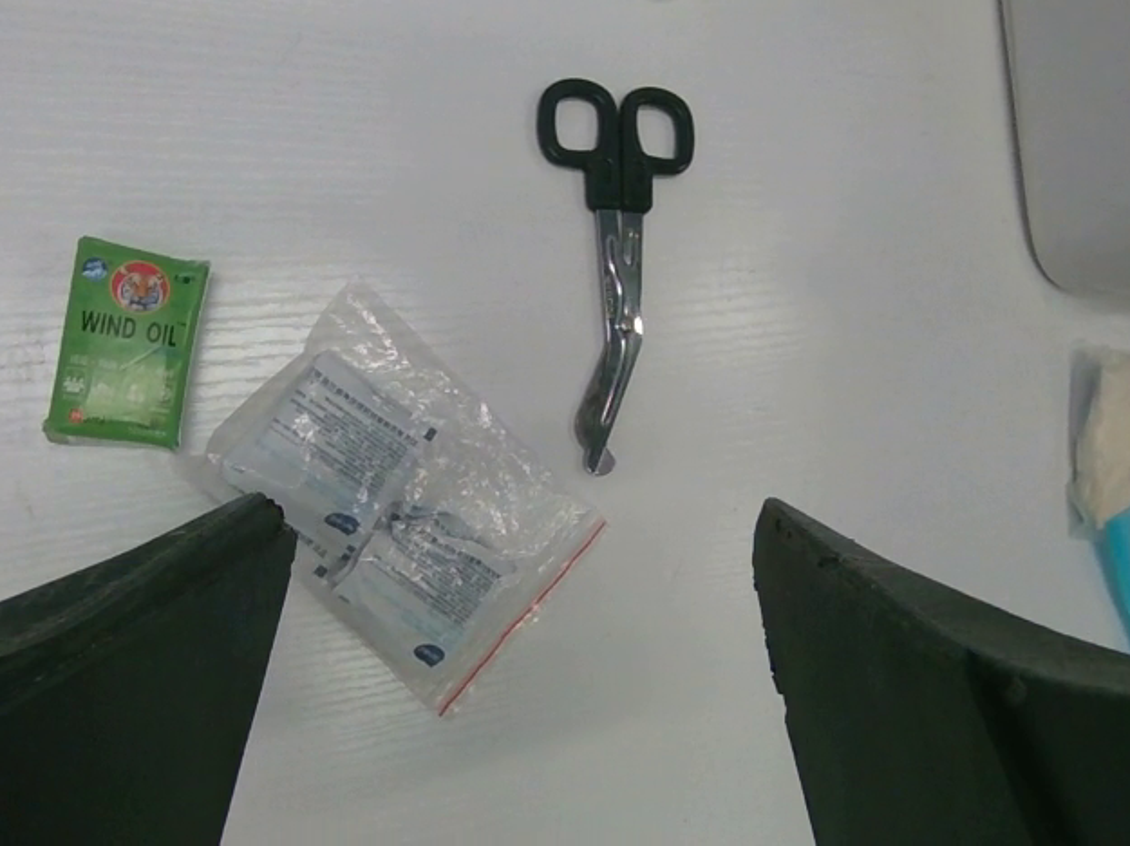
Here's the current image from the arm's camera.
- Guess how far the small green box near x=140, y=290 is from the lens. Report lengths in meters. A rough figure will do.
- Maybe 0.22 m.
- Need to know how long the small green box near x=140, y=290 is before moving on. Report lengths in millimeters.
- Around 55 mm long.
